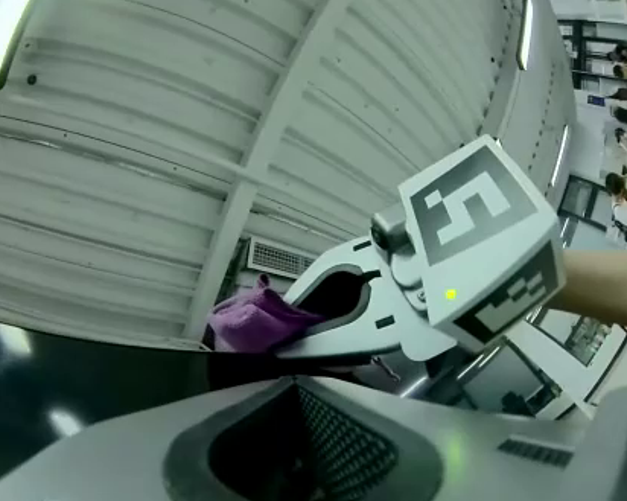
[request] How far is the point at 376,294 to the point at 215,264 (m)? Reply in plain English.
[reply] It comes to 1.103 meters.
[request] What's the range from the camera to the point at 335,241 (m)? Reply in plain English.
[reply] The depth is 1.669 meters.
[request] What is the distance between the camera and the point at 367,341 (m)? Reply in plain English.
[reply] The point at 367,341 sits about 0.126 meters away.
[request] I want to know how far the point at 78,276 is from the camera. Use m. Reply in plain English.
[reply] That's 0.927 meters.
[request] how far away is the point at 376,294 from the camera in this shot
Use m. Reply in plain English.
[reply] Roughly 0.139 meters from the viewpoint.
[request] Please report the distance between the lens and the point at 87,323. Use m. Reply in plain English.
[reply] Looks like 1.015 meters.
